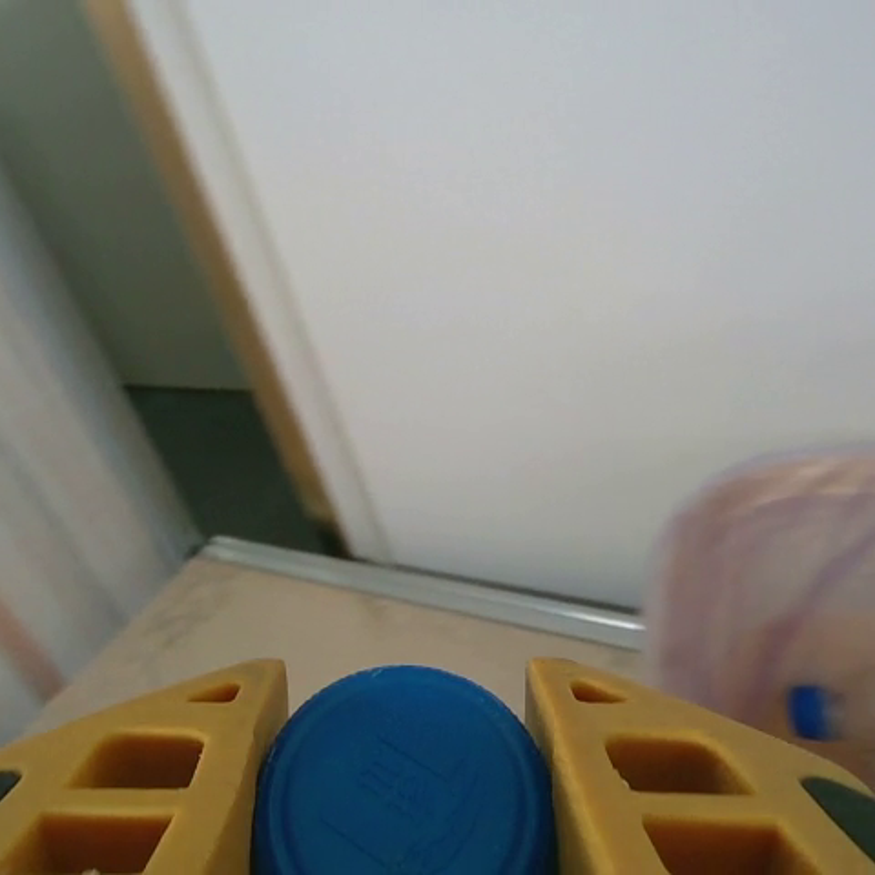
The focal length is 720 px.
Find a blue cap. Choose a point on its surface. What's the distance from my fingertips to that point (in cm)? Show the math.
Where the fingertips would meet: at (409, 692), depth ≈ 9.4 cm
Blue cap: at (812, 702), depth ≈ 42.8 cm
Forward = object depth - fingertip depth = 42.8 - 9.4 = 33.4 cm
Right of the fingertips ≈ 24.5 cm
Down from the fingertips ≈ 12.8 cm
Distance = sqrt(forward^2 + right^2 + down^2) = sqrt(33.4^2 + 24.5^2 + 12.8^2) = 43.4 cm
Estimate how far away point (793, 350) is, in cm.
53.9
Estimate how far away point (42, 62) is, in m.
2.757
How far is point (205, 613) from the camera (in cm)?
88.7
